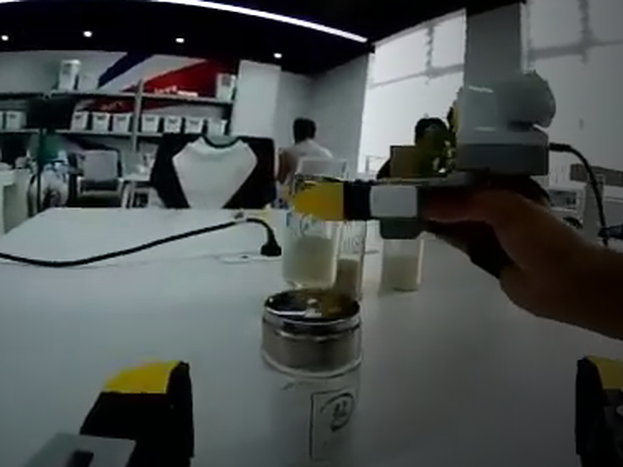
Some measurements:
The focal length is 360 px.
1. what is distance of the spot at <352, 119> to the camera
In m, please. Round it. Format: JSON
{"value_m": 4.5}
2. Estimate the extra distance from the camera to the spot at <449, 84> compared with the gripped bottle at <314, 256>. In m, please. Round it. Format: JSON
{"value_m": 2.7}
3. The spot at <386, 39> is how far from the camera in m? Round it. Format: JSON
{"value_m": 3.8}
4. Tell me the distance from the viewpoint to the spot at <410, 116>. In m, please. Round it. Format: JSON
{"value_m": 3.5}
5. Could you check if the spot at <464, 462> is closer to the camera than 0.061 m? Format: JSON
{"value": false}
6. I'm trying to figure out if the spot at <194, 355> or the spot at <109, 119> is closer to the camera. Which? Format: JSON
{"value": "spot at <194, 355>"}
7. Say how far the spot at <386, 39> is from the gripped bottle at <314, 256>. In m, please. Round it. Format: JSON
{"value_m": 4.3}
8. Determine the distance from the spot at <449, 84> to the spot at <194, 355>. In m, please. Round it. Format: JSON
{"value_m": 3.4}
